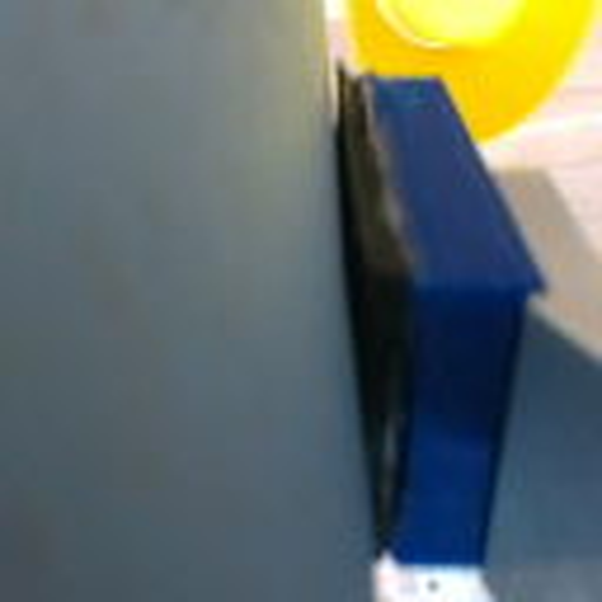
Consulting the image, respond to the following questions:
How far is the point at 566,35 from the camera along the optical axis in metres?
0.294

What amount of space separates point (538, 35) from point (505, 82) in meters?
0.022

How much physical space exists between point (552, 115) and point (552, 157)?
2.1 cm

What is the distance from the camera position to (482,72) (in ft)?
1.008

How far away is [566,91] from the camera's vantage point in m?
0.317

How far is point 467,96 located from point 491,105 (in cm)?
1.3

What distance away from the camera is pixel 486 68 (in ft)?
1.006

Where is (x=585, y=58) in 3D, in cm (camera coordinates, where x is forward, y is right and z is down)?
(30.9, 14.9, -9.5)

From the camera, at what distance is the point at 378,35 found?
0.293 metres

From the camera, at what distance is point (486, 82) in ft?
1.004

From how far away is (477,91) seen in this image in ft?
1.008

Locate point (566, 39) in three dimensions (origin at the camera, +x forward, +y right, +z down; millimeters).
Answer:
(295, 133, -98)

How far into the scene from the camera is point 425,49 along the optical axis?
0.307 m

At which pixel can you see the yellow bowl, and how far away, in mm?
[472, 58], 308 mm
